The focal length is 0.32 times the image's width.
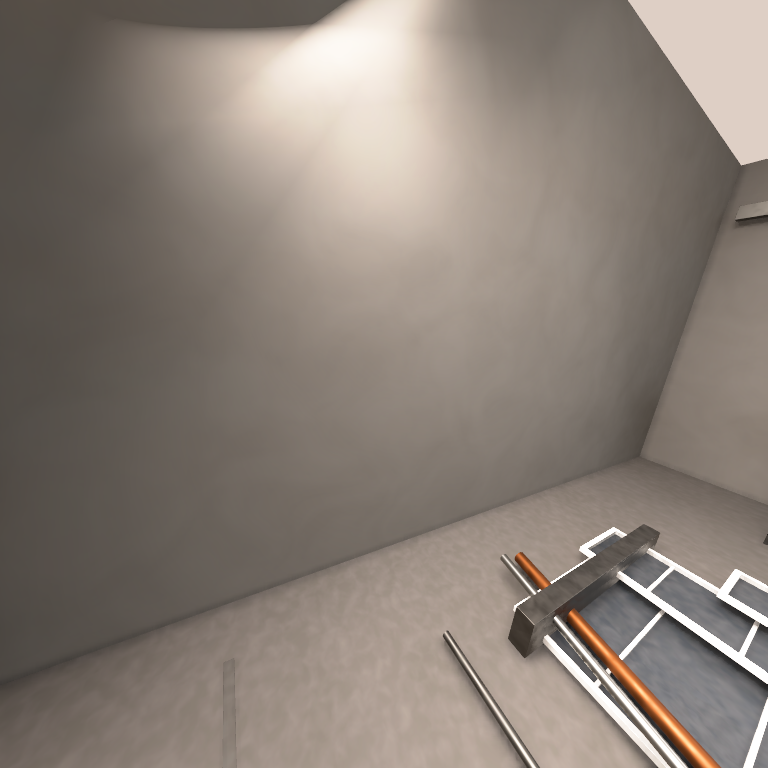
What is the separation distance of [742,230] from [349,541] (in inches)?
148.35

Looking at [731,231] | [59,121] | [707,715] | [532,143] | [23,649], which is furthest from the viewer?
[731,231]

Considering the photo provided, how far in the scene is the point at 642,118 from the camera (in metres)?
1.50

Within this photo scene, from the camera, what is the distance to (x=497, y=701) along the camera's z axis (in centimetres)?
86.0

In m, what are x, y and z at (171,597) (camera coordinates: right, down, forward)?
(-0.727, 0.731, 0.949)

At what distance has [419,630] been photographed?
3.394 ft

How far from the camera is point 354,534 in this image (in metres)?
1.27

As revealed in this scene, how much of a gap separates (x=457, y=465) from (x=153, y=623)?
1.36m

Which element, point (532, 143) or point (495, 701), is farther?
point (532, 143)

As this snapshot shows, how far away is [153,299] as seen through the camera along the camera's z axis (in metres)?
0.73

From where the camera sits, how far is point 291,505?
42.50 inches

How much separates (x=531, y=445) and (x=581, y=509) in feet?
1.91

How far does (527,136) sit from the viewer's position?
1169mm

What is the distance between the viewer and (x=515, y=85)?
1.08 meters

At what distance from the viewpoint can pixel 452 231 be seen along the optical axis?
1.11 metres

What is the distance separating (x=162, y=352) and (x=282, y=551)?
85.9 cm

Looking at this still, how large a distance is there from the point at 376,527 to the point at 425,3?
1.93 meters

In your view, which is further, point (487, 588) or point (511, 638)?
point (487, 588)

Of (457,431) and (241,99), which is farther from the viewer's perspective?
(457,431)

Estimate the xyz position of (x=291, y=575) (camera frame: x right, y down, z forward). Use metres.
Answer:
(-0.388, 0.803, 1.163)

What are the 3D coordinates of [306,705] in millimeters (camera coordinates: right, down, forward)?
(-226, 936, 808)

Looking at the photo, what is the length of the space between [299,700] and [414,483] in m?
0.81

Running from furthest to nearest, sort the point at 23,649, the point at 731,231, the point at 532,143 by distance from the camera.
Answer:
the point at 731,231, the point at 532,143, the point at 23,649
